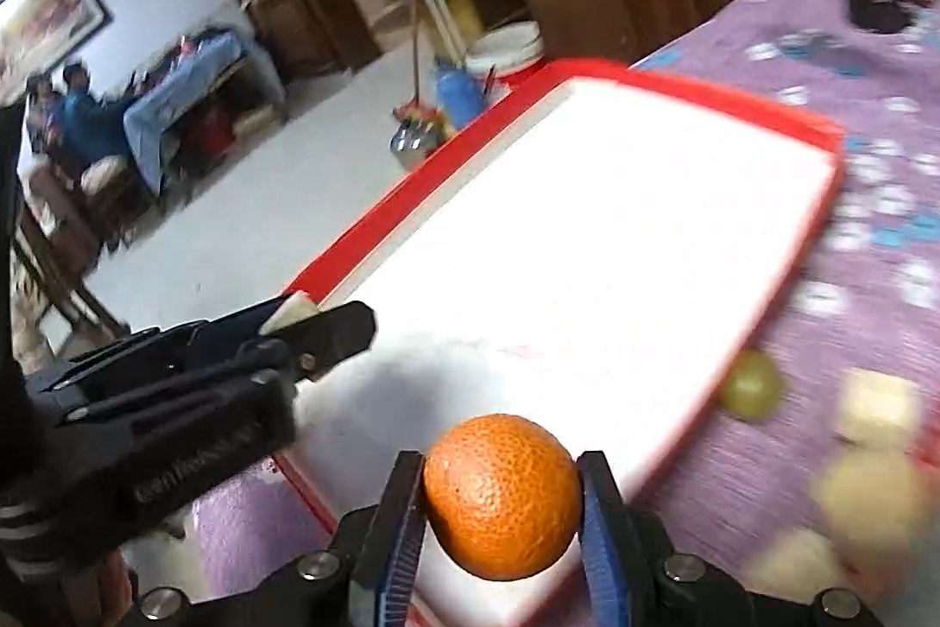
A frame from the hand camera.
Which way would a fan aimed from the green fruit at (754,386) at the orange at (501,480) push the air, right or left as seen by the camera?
left
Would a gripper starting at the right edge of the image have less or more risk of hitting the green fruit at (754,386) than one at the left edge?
more
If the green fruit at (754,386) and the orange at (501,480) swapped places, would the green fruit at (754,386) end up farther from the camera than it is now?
no
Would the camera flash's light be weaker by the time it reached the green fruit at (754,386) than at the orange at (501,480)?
yes
